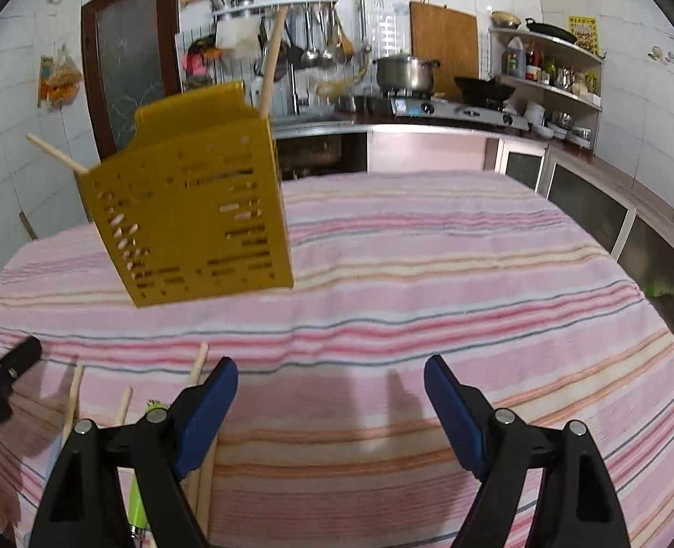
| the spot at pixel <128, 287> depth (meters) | 0.199 |
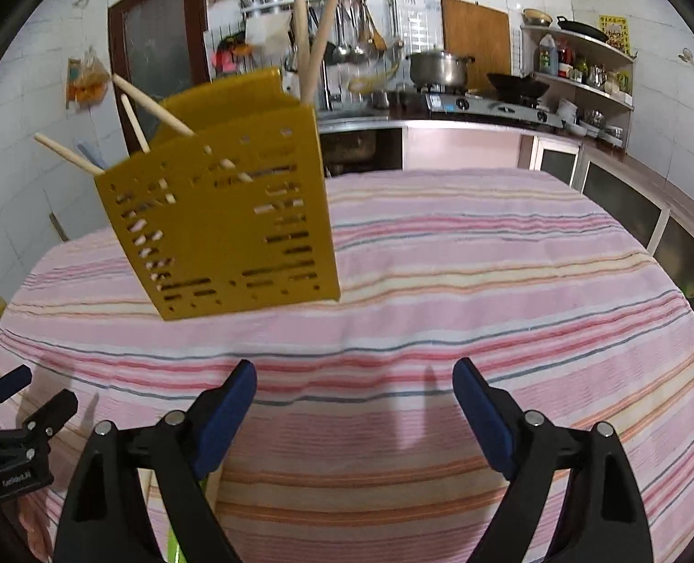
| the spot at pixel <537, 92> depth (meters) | 0.840 |
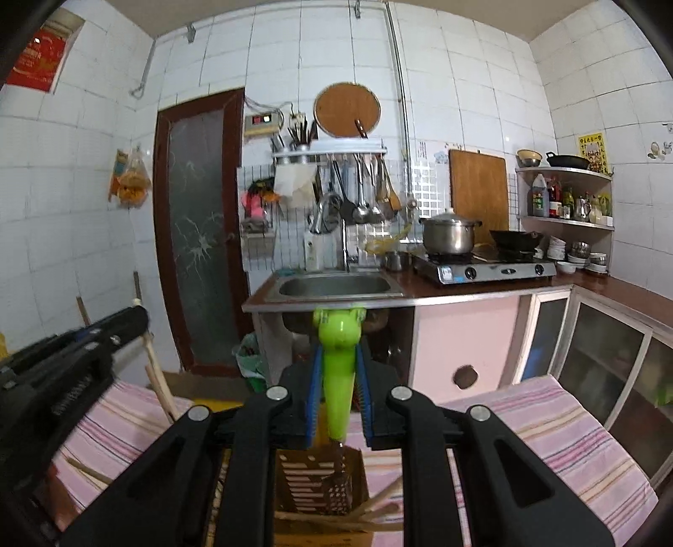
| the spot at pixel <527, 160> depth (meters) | 1.235 |
